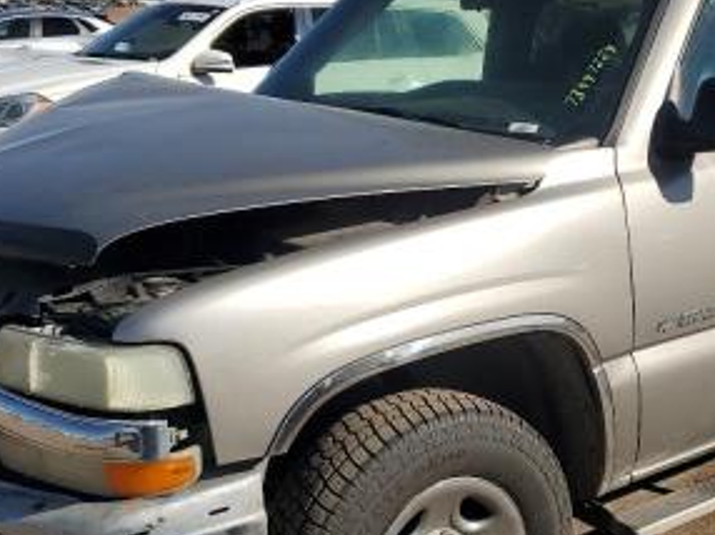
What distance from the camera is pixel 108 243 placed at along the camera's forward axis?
2706 millimetres

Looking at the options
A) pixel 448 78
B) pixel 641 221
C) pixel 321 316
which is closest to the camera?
pixel 321 316

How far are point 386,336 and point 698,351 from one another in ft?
3.44

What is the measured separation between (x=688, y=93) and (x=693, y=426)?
929mm

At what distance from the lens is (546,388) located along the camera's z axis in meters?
3.31

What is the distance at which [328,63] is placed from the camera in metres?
4.32

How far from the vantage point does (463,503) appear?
10.1 ft

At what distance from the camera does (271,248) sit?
299cm

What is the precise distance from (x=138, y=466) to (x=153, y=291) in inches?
17.3

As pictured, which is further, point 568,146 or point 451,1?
point 451,1

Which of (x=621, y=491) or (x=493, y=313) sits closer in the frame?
(x=493, y=313)

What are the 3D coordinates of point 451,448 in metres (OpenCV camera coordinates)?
(0.21, 0.42, 2.89)

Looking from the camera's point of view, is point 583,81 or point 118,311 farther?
point 583,81

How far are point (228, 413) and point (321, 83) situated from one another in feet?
6.05

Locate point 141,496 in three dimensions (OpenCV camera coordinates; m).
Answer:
(-0.43, 0.46, 2.62)

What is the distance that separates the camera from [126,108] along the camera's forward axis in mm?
3952

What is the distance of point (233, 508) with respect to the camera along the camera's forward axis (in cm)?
267

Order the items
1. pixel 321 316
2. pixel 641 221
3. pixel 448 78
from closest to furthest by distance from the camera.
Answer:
pixel 321 316 → pixel 641 221 → pixel 448 78

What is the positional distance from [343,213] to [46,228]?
0.69m

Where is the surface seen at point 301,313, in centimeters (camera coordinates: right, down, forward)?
(-12, 10, 272)

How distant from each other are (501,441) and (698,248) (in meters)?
0.82

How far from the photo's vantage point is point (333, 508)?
2747mm

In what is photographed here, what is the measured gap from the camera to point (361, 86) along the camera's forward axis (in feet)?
13.6
